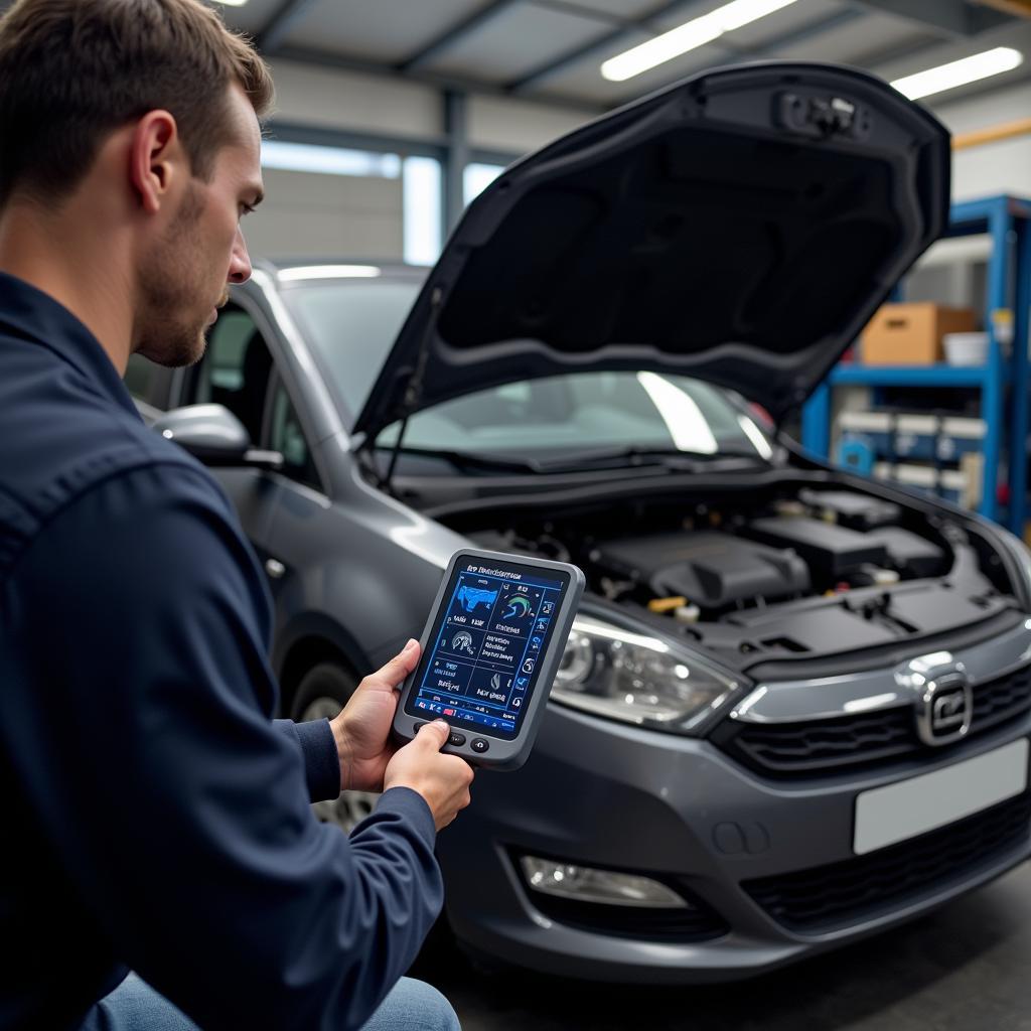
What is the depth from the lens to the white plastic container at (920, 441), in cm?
570.3
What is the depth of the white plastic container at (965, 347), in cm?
545.3
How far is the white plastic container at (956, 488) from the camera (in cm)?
551.2
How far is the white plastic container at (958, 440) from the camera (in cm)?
548.0
